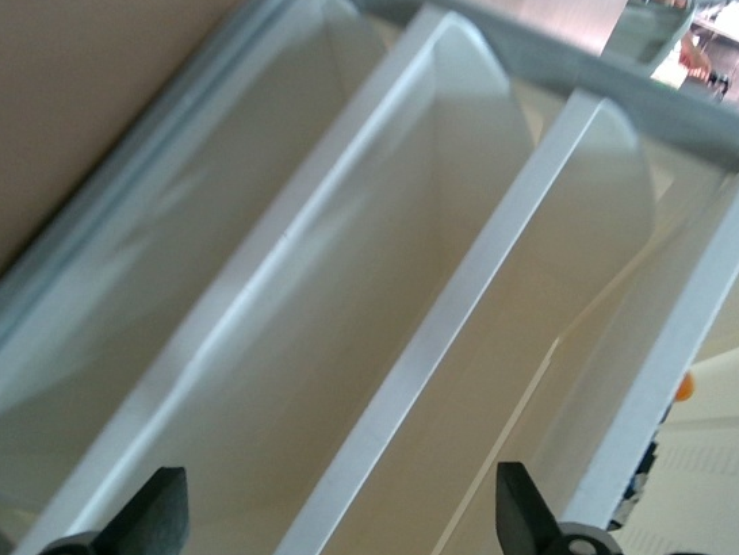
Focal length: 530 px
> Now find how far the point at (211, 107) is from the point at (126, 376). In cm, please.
13 cm.
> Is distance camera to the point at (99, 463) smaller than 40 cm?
Yes.
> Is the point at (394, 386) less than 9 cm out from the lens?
No.
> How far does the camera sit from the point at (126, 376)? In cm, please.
25 cm.
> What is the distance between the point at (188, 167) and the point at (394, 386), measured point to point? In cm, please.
14 cm.
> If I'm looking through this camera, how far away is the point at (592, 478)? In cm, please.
15 cm.
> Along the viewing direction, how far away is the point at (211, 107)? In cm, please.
23 cm.
